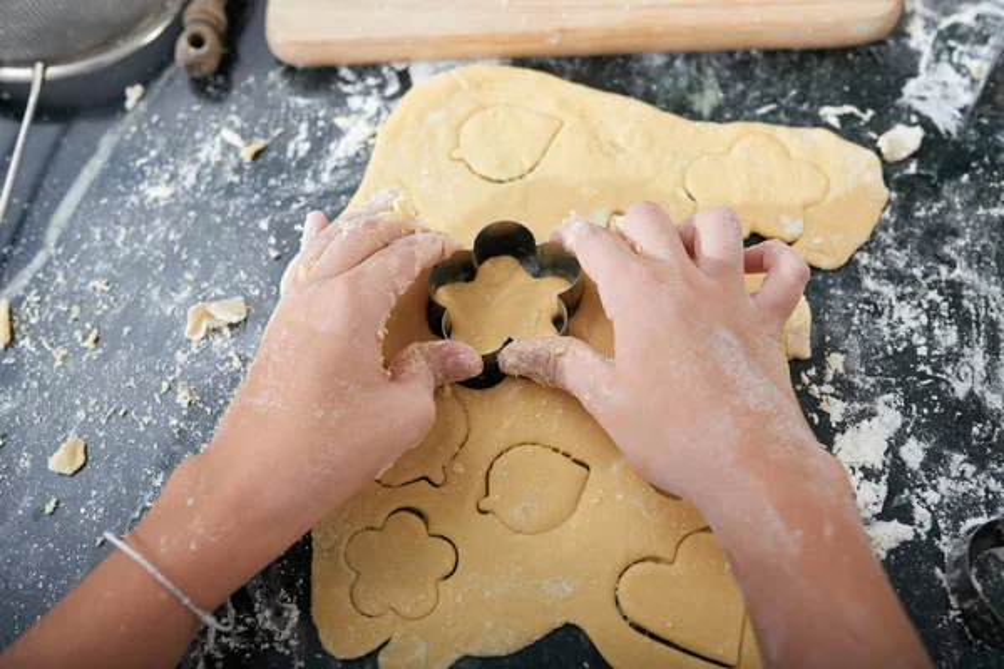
How far back is point (169, 132) relative to point (695, 574), as seen by the camera?
123 mm.
For this image, is the camera closer to point (206, 567) or not, when compared with point (472, 15)? Reply YES or NO.
YES.
Give the 3D distance separating the flower-shaped cookie cutter seen at (529, 261) and point (695, 574).
145 mm.
For this image, determine the depth of the flower-shaped cookie cutter seen at (529, 261).
486 mm.
What distance is there between point (206, 567) and point (472, 15)?
286 mm.
